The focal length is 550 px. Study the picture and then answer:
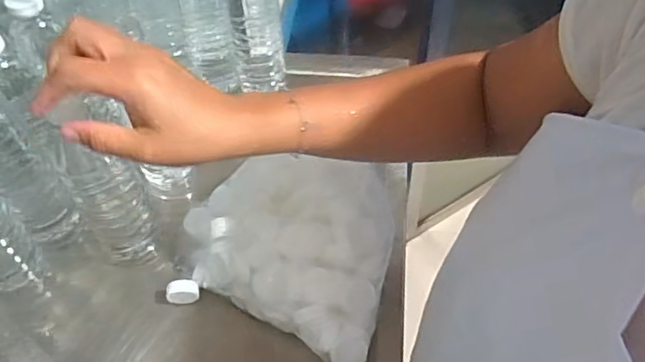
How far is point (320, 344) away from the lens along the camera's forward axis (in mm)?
477

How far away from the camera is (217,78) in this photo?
719mm

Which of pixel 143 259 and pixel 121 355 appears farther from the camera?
pixel 143 259

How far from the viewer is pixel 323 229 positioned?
1.645 ft

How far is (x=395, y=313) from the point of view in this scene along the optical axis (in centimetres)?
53.4

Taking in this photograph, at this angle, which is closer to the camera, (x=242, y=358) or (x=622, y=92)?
(x=622, y=92)

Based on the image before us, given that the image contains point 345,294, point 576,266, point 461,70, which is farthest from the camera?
point 345,294

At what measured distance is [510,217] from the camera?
31.1cm

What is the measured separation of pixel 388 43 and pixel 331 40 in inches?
14.74

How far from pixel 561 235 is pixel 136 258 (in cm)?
44.2

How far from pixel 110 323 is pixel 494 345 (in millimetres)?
488

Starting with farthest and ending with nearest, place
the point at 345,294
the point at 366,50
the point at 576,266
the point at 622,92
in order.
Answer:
the point at 366,50, the point at 345,294, the point at 622,92, the point at 576,266

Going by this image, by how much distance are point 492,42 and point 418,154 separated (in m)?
2.33

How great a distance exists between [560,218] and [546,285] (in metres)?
0.03

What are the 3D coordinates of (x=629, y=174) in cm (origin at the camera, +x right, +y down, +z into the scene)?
(13.0, -0.3, 23.4)

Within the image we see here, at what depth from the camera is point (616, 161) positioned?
0.24 metres

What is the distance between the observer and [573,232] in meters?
0.25

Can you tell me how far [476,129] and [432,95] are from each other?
5.3 cm

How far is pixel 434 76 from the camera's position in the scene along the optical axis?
1.406 feet

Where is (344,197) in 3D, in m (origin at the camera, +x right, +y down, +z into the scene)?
(0.020, 0.015, 0.510)

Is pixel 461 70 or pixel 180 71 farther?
pixel 461 70

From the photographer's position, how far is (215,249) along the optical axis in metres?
0.52

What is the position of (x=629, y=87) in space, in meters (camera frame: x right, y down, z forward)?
(0.145, -0.044, 0.261)
